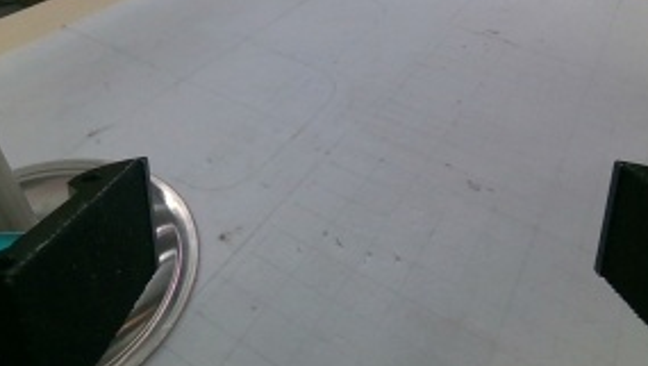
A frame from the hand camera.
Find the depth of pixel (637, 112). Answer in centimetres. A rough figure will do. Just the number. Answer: 36
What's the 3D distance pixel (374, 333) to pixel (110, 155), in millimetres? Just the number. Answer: 184
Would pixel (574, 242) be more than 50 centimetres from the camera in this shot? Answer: no
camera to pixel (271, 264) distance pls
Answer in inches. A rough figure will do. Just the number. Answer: 10
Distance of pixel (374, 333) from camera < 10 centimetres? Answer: no
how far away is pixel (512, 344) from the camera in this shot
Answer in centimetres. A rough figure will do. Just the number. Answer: 22
